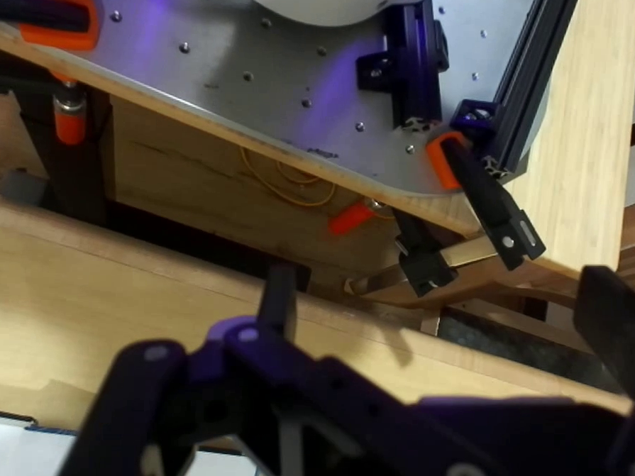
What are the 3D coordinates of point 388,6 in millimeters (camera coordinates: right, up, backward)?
(50, 163, -363)

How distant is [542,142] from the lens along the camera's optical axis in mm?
420

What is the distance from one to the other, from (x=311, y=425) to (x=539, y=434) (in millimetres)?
39

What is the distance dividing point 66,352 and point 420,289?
0.296m

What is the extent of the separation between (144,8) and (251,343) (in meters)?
0.267

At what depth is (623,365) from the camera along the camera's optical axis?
132 millimetres

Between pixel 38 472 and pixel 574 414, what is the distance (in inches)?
16.05

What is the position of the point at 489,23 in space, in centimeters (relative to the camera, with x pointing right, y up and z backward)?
(13.7, 17.0, -40.7)

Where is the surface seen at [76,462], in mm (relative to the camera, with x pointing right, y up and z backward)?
(-37, -35, -82)

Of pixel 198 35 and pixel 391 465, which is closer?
pixel 391 465

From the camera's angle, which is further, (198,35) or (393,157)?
(393,157)

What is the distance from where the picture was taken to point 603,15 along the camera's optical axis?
1.548 feet

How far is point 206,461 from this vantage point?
17.24 inches

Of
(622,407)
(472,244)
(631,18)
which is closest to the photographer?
(472,244)

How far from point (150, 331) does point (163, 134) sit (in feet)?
2.947

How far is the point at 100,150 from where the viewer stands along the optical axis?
1.984ft

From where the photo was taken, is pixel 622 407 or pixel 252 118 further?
pixel 622 407

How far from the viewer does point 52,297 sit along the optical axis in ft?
1.398

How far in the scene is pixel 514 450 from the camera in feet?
0.274

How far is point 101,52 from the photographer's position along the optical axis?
0.978ft

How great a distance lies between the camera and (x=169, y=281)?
460mm

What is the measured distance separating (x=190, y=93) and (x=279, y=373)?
251 millimetres

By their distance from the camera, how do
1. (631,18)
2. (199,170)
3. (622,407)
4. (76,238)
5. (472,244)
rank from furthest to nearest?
(199,170) > (622,407) > (631,18) > (76,238) > (472,244)
